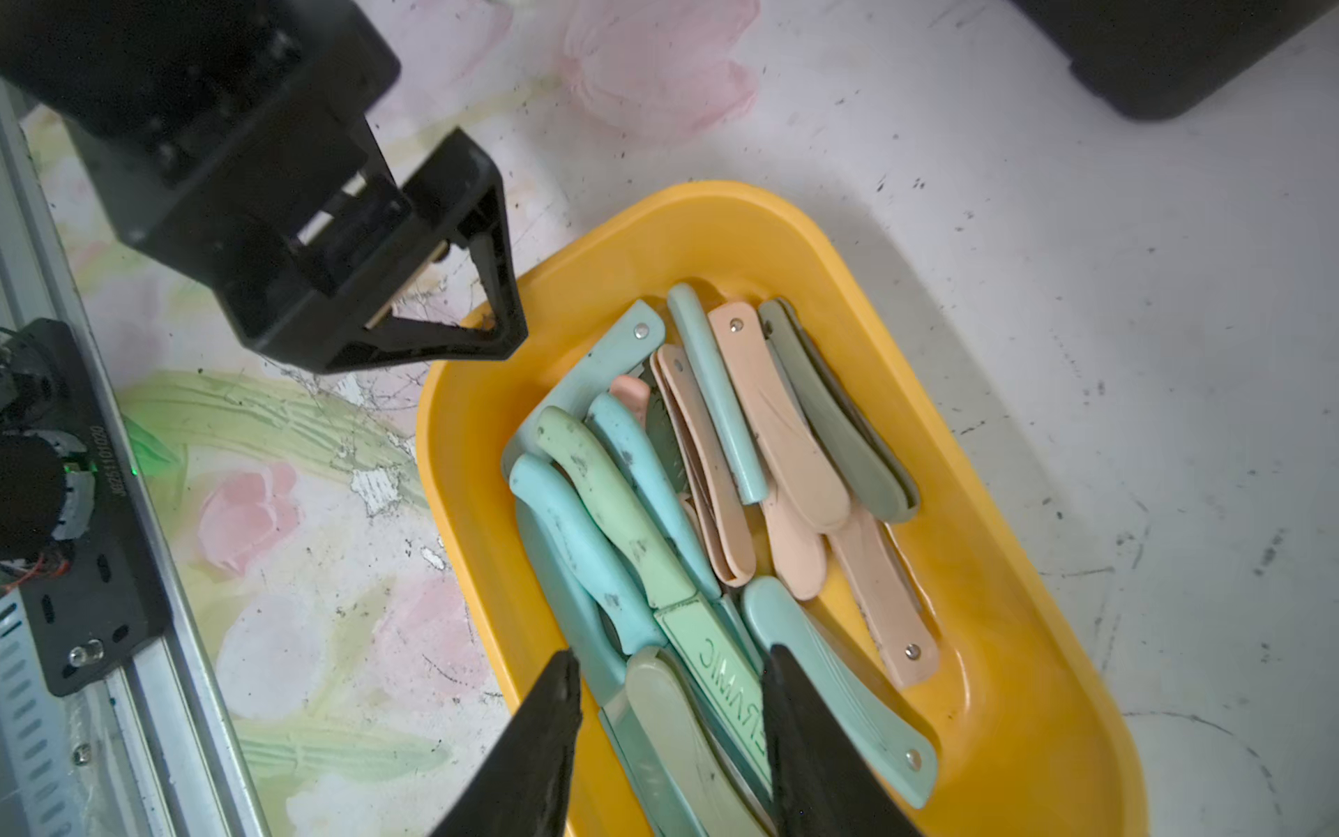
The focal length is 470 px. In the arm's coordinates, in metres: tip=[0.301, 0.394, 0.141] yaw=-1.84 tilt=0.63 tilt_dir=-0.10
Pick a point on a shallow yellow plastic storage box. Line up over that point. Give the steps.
Shallow yellow plastic storage box: pixel (1029, 652)
Going straight down, the gripper lands at: (691, 593)
Offset right in the picture ≈ 0.108 m
Offset up in the picture ≈ -0.011 m
Picture right, in the arm's axes = (cos(yaw), sin(yaw)) = (cos(-1.84), sin(-1.84)) = (-0.266, -0.964)
Picture up, in the arm's axes = (-sin(yaw), cos(yaw)) = (0.964, -0.266)
Move = offset right · picture right + offset up · picture up = 0.108 · (-0.266, -0.964) + (-0.011) · (0.964, -0.266) = (-0.039, -0.101) m
Goal = tip + move = (0.301, 0.394) + (-0.039, -0.101) = (0.262, 0.293) m
Length of the move = √((-0.039)² + (-0.101)²) = 0.108 m
Lined up before the move (within 0.02 m)? 0.108 ≥ 0.02, so no
